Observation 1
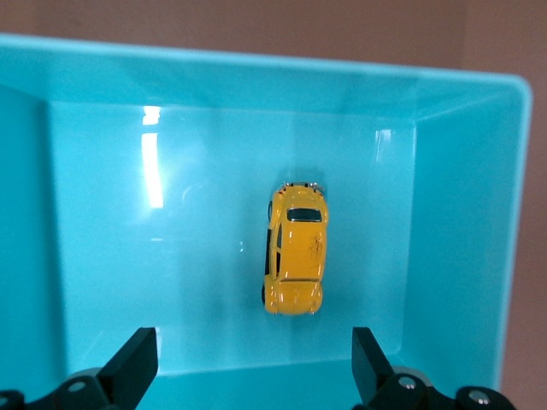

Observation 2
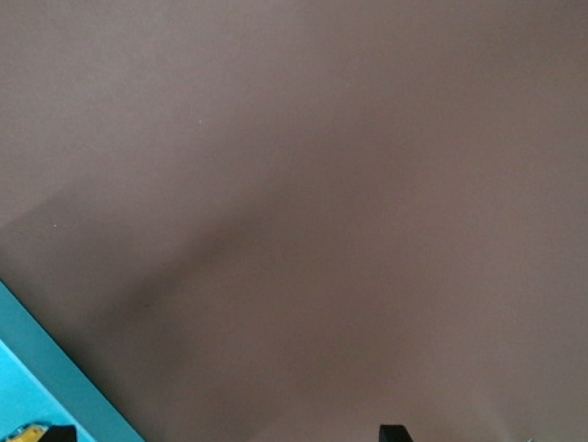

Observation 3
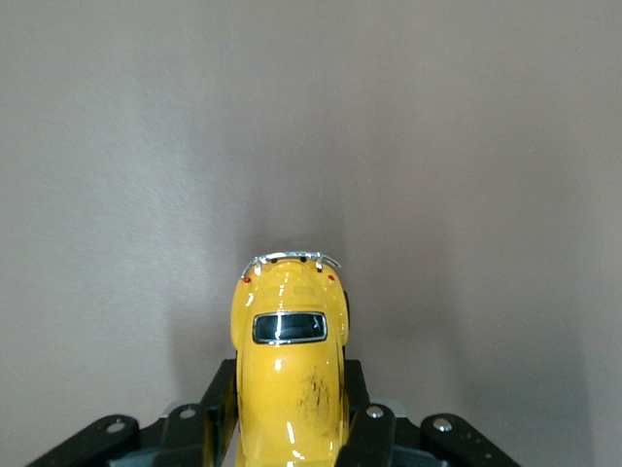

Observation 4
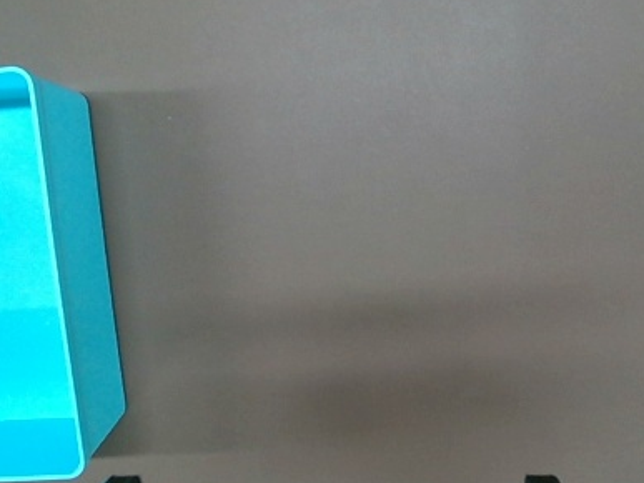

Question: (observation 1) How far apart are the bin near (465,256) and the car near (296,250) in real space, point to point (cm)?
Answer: 12.3 cm

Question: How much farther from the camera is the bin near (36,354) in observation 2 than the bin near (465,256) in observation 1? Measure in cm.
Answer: 17.2 cm

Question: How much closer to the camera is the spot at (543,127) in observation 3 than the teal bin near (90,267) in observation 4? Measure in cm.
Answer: 33.8 cm

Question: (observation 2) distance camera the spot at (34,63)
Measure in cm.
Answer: 43.0 cm

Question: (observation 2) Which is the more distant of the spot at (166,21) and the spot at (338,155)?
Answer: The spot at (338,155)

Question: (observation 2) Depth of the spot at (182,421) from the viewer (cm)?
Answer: 53.1 cm

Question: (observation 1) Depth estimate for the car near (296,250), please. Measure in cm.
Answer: 23.9 cm

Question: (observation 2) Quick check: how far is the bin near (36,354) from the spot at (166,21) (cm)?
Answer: 31.1 cm

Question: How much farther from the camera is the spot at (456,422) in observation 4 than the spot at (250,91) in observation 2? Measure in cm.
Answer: 10.0 cm

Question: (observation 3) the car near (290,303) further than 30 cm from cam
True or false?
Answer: False

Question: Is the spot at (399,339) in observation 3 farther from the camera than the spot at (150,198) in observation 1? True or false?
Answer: False

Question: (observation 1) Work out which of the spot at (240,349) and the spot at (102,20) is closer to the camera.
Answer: The spot at (102,20)

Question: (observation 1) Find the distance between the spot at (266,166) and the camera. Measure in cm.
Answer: 26.4 cm

